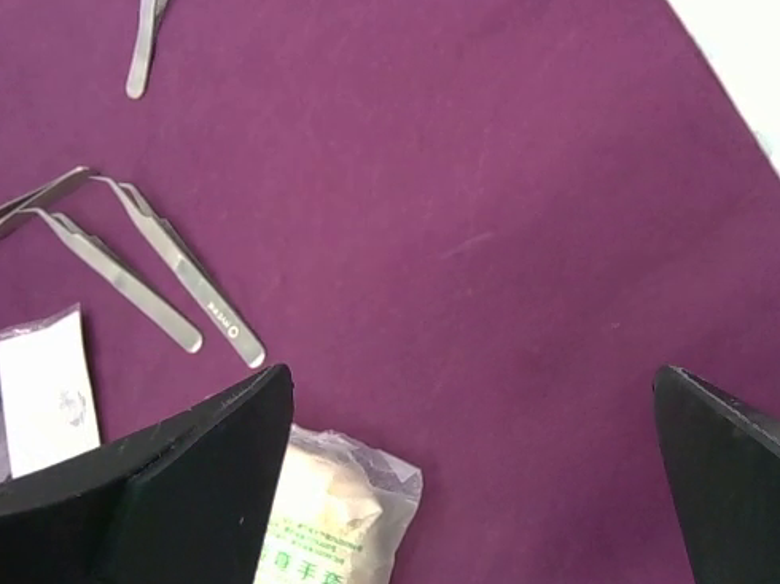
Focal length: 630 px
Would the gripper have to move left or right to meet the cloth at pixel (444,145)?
Left

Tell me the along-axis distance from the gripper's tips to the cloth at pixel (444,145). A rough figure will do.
Around 11 cm

